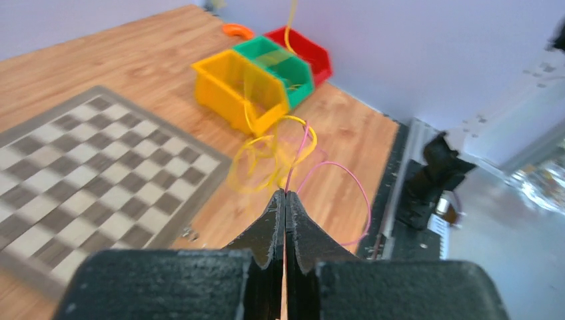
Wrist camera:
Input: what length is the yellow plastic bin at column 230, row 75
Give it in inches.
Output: 7.5 inches.
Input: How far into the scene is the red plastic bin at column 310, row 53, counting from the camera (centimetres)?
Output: 78.3 centimetres.
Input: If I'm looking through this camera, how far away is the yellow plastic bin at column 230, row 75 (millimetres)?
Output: 647 millimetres.
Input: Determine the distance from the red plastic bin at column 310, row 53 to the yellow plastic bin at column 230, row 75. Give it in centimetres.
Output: 25.6 centimetres.
